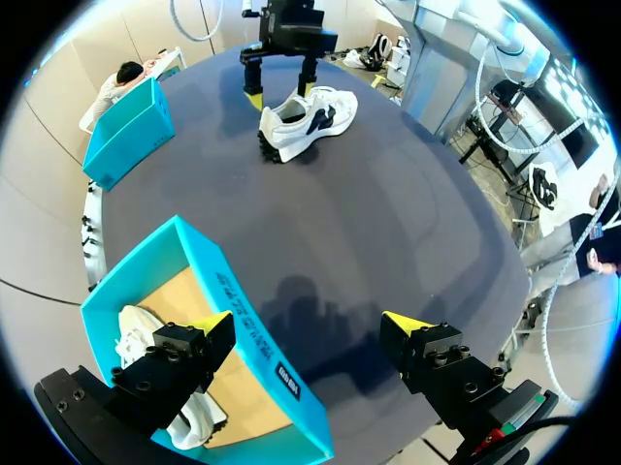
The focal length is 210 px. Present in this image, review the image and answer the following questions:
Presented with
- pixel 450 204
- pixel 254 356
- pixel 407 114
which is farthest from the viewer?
pixel 407 114

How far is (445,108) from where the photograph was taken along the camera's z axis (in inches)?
23.98

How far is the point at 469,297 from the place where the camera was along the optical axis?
331 mm

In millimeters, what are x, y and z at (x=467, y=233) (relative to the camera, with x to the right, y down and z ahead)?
(371, -7, 377)

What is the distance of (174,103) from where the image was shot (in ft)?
1.76

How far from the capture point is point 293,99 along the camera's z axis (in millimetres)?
361

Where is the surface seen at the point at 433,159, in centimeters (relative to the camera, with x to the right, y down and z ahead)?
(32.8, -20.6, 44.2)

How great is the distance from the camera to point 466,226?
15.08 inches

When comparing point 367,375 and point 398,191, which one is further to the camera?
point 398,191

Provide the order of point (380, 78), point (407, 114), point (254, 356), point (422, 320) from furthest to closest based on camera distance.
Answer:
point (380, 78) > point (407, 114) > point (422, 320) > point (254, 356)

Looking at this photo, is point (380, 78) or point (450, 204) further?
point (380, 78)

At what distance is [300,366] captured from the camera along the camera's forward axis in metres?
0.30

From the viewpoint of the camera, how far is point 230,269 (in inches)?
13.52

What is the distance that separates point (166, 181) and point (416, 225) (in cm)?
59.2

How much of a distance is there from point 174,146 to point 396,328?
0.64 metres

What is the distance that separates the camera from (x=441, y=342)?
60 millimetres

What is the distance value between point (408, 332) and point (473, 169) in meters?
2.16

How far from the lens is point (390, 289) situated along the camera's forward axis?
0.34 m

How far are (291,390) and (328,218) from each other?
0.972 ft

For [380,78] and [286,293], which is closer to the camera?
[286,293]

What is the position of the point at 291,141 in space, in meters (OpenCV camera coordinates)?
(-0.036, -0.197, 0.391)

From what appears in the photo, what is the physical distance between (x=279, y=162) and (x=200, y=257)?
278 mm

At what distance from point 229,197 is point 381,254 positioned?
0.32 metres
